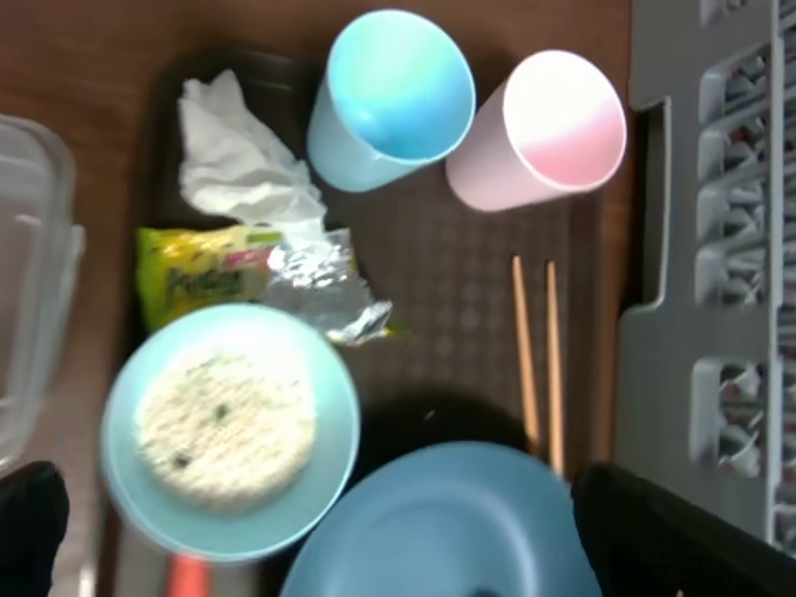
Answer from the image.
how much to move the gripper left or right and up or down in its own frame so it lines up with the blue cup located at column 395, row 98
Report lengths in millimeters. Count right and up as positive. (41, 40)
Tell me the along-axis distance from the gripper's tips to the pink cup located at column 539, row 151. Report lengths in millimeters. 263
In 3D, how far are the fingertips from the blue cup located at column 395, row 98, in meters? 0.264
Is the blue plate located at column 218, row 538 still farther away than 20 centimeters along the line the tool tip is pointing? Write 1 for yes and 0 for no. 0
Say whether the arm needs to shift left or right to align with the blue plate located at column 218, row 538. left
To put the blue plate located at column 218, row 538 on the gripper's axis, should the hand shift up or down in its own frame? down
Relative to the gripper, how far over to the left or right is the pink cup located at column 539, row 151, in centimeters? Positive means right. 13.1
